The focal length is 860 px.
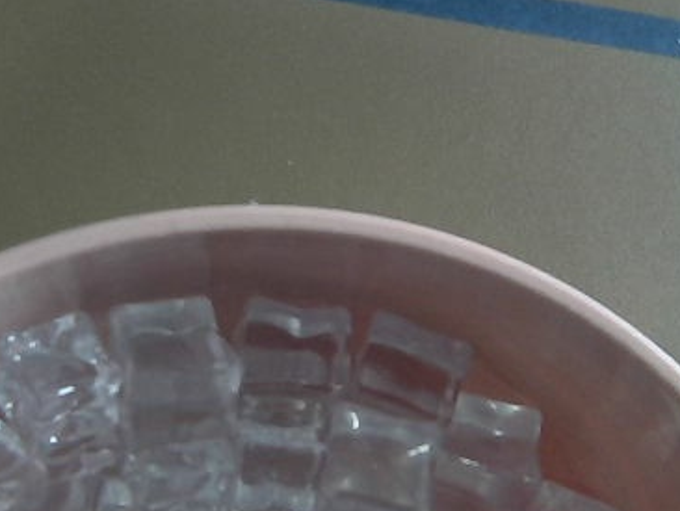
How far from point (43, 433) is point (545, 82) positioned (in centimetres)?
15.2

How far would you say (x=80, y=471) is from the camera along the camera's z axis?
172 mm

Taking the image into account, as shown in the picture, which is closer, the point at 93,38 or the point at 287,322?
the point at 287,322

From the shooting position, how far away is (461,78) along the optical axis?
0.228 metres

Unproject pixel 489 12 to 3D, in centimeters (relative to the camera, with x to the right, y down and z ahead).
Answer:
(3.9, -6.4, 22.8)

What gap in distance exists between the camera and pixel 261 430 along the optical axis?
175 millimetres

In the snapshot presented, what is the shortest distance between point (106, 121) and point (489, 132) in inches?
3.88

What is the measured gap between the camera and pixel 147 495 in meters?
0.173

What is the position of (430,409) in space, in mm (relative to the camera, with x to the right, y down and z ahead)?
(19, 33, 180)

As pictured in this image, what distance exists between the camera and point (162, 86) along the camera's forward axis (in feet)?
0.719

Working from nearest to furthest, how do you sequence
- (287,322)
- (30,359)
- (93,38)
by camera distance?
(30,359) < (287,322) < (93,38)

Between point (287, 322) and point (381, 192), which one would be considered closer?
point (287, 322)

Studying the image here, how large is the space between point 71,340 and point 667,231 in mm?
159

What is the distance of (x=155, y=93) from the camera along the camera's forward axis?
21.9 cm

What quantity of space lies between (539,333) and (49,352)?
92 millimetres

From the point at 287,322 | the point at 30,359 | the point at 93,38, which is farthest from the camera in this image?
the point at 93,38

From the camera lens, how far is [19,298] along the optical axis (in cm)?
13.8

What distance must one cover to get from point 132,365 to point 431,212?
9.3 cm

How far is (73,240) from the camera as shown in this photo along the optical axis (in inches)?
4.86

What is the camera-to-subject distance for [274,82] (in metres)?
0.222

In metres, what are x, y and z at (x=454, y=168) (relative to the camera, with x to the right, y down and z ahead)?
(0.030, -0.023, 0.227)

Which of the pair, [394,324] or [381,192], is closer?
[394,324]

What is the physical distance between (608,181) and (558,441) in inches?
3.18
